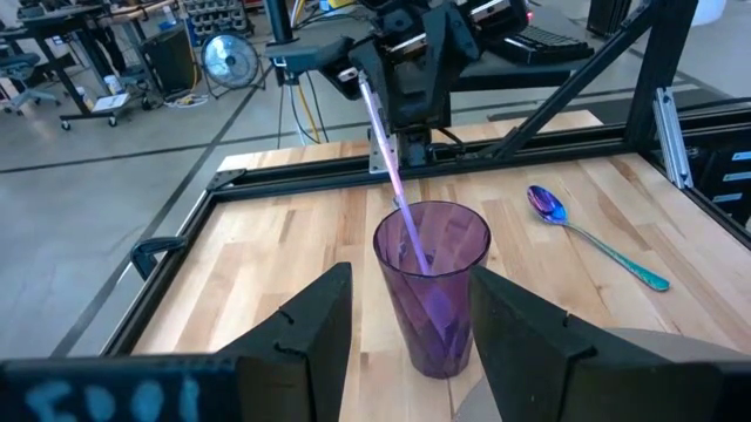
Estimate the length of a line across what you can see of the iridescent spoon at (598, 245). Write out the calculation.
True size ≈ 19.8 cm
Opposite edges: (527, 191), (659, 291)
Apparent size = √((659 − 527)² + (291 − 191)²) = 166 px
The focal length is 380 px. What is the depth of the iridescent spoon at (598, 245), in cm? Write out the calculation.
Distance from the camera = focal length × true size ÷ apparent size = 380 × 19.8 ÷ 166 = 45.3 cm
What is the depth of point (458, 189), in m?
0.608
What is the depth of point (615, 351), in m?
0.061
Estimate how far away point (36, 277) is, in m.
1.957
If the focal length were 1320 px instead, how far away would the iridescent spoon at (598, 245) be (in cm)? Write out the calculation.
Distance from the camera = focal length × true size ÷ apparent size = 1320 × 19.8 ÷ 166 = 157.4 cm
